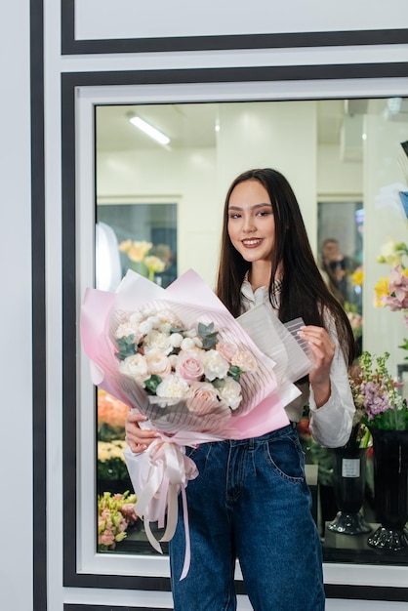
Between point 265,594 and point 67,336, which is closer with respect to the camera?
point 265,594

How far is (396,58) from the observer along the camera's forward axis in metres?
1.94

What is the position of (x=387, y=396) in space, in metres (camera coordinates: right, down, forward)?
(0.57, 0.28, 2.02)

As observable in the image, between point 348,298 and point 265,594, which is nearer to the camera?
point 265,594

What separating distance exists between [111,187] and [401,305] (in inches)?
39.3

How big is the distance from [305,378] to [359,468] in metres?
0.53

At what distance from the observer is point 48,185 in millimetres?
2053

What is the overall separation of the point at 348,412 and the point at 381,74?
1.03 metres

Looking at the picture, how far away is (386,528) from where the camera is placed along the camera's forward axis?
204 centimetres

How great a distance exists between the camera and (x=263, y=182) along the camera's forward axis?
1.85 meters

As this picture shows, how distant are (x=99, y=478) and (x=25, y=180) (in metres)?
0.99

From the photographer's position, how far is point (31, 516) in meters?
2.09

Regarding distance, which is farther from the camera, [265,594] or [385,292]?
[385,292]

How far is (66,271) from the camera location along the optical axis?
2.04 m

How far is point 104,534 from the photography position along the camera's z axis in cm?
210

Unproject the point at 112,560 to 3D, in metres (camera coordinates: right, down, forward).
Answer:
(-0.29, 0.82, 2.08)

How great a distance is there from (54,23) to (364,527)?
1865 mm

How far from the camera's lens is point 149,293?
1469 millimetres

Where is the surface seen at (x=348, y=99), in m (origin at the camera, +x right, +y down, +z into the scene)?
(0.45, -0.64, 2.01)

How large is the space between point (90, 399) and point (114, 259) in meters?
0.46

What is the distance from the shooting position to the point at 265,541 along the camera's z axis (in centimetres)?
145
